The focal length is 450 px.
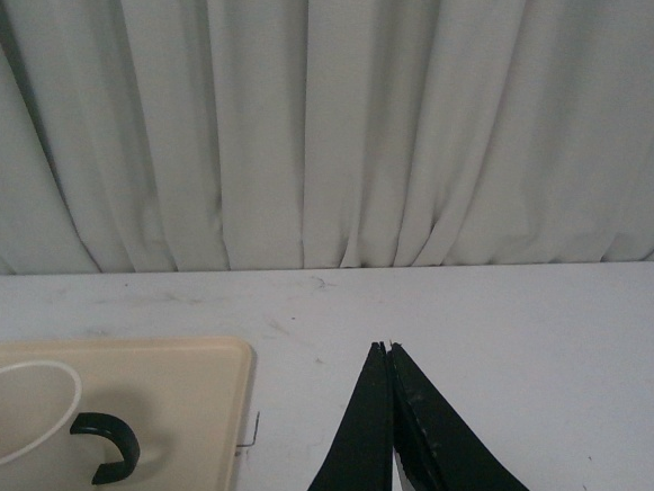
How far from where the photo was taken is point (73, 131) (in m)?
0.50

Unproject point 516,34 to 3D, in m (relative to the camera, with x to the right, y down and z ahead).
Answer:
(0.187, -0.209, 0.441)

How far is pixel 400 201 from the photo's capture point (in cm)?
56.4

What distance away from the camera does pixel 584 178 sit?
0.54 meters

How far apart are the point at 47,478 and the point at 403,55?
0.47m

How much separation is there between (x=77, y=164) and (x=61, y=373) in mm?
283

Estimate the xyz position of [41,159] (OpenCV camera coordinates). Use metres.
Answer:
(-0.330, -0.100, 0.519)

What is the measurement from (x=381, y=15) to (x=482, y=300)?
35.1cm

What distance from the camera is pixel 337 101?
0.48m

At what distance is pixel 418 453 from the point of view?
2.80 inches

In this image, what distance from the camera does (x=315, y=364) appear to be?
1.536 ft

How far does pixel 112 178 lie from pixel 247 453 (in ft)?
1.12

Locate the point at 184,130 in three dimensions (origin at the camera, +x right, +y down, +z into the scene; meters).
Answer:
(-0.157, -0.127, 0.496)

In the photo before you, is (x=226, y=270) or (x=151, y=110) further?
(x=226, y=270)

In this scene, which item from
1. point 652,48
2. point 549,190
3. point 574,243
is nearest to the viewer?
point 652,48

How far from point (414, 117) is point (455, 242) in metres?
0.19

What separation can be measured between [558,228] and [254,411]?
0.45 meters

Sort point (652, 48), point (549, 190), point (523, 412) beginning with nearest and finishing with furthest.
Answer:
point (523, 412) → point (652, 48) → point (549, 190)

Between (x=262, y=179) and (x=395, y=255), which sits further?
(x=395, y=255)

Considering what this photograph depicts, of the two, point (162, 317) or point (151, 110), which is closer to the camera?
point (151, 110)

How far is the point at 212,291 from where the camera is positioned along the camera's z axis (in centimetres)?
58.7

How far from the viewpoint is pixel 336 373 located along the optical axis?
0.46 meters

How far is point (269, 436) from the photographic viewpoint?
39.0cm
